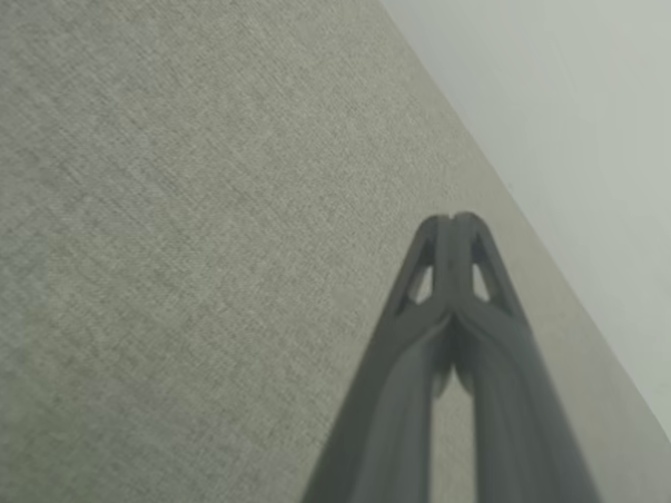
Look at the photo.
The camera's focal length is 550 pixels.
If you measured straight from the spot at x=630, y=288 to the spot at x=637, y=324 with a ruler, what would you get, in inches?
Approximately 3.0 in

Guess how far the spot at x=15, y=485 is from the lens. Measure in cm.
Approximately 15.5 cm

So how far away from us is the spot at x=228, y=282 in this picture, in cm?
Approximately 20.9 cm

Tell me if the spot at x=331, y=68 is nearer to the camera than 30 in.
Yes

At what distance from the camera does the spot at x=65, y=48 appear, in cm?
Approximately 19.1 cm

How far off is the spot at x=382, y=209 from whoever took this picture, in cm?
Approximately 28.8 cm

